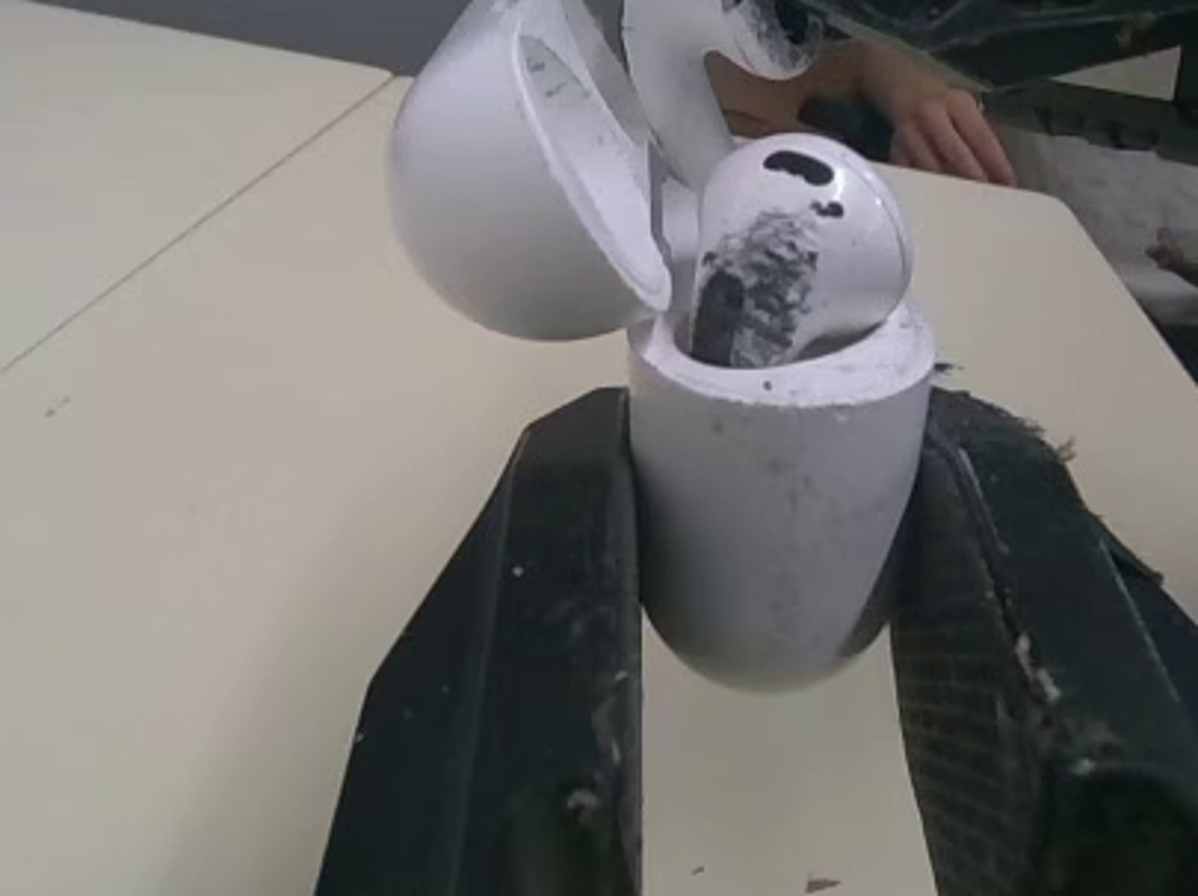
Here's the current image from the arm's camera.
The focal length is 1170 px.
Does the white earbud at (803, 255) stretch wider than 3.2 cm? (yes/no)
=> No
